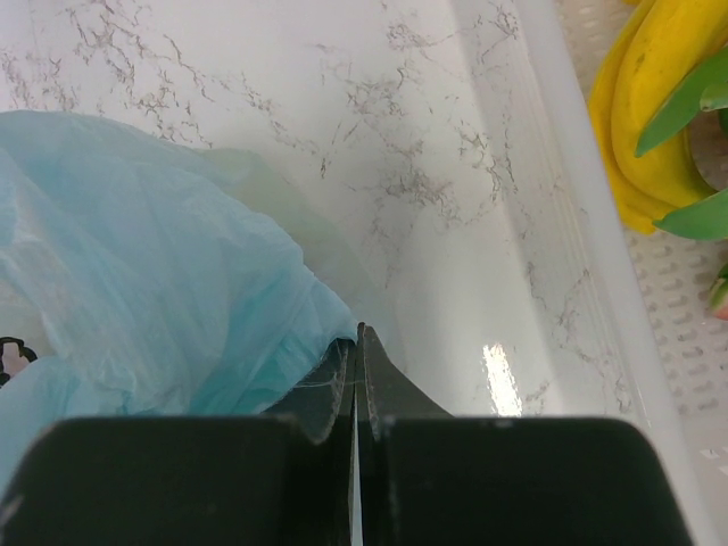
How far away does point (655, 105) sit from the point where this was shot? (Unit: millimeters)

195 mm

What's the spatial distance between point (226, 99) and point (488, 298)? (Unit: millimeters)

225 mm

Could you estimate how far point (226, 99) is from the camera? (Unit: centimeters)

31.3 cm

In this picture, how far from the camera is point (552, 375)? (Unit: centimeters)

26.0 cm

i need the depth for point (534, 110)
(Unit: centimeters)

27.2 cm

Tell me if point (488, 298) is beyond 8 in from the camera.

Yes

